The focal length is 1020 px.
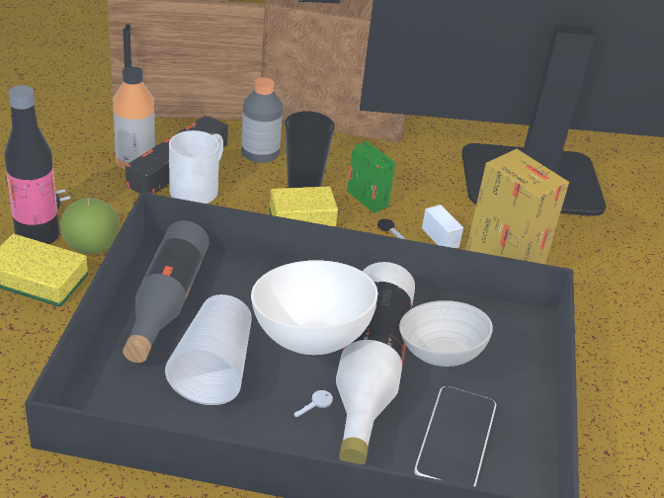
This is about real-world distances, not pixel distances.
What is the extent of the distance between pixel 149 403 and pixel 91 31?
939 millimetres

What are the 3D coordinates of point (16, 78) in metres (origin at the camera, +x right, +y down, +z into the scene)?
(-0.541, -0.292, 1.745)

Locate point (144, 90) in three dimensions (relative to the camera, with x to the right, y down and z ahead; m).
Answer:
(-0.277, -0.235, 1.507)

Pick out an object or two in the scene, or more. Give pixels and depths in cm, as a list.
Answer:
- bottle (262,123): 157.2 cm
- cup (218,339): 117.9 cm
- key (317,401): 122.9 cm
- box (517,208): 134.1 cm

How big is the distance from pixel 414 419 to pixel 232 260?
36.3cm

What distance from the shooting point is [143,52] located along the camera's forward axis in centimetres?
161.1

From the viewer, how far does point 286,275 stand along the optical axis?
1.272 meters

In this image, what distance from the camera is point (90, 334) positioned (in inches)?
50.14

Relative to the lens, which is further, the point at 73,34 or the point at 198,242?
the point at 73,34

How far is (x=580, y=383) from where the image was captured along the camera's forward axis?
4.273 ft

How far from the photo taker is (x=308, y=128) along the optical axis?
1553 mm

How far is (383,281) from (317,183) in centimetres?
30.3

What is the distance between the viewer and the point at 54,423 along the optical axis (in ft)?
3.642

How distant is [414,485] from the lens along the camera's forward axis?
1073 mm

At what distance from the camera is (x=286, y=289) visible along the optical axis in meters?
1.275

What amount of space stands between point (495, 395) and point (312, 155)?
46.3 cm

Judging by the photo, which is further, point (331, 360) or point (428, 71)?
point (428, 71)

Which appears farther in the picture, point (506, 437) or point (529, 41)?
point (529, 41)
